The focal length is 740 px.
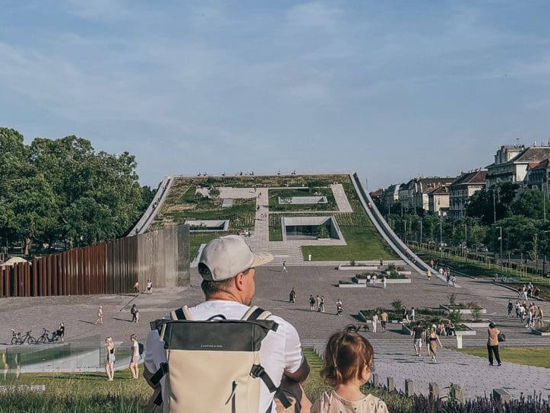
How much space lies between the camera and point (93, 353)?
64.1ft

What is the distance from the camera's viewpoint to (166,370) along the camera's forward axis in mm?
3496

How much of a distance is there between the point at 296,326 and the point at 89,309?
33.1 ft

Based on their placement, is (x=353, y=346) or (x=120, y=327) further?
(x=120, y=327)

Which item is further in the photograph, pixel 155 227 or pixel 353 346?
pixel 155 227

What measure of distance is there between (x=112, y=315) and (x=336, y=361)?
102 feet

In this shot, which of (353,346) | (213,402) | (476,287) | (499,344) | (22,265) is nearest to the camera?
(213,402)

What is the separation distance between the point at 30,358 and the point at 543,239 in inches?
1843

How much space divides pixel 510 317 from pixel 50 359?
81.5 ft

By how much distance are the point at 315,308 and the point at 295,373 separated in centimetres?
3417

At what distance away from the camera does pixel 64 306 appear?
35.0 metres

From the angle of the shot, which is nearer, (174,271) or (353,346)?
(353,346)

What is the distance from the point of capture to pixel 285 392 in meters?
3.99

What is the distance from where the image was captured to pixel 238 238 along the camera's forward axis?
12.8ft

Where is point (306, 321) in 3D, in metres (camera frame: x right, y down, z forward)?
(1.48, 5.39, 34.51)

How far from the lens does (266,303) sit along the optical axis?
39.4 metres

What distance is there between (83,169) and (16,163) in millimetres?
7861

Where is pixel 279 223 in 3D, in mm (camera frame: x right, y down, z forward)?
(407, 1741, 73005)

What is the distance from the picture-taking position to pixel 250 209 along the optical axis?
79.7 m

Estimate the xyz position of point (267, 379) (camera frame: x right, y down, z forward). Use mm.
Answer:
(-38, 828, 3498)

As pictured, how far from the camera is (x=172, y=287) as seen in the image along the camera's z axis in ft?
145

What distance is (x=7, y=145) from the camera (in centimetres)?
6971

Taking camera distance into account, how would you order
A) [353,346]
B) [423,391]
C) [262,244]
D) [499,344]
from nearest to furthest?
1. [353,346]
2. [423,391]
3. [499,344]
4. [262,244]
